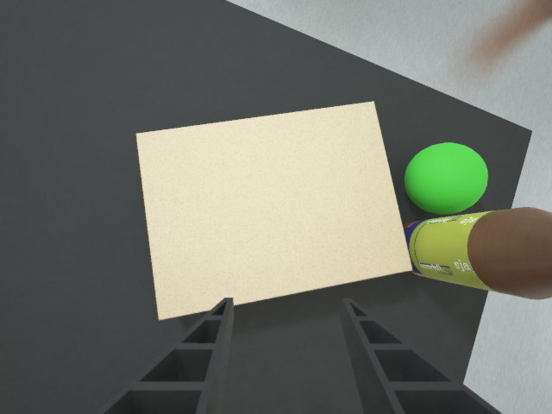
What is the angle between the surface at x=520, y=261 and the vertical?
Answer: 23°
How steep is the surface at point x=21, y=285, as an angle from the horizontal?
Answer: 0°
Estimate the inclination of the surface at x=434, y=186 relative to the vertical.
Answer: 38°
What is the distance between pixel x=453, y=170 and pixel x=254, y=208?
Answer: 168 millimeters
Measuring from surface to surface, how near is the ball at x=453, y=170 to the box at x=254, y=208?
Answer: 21 millimeters
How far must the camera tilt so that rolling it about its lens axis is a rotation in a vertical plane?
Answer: 82°
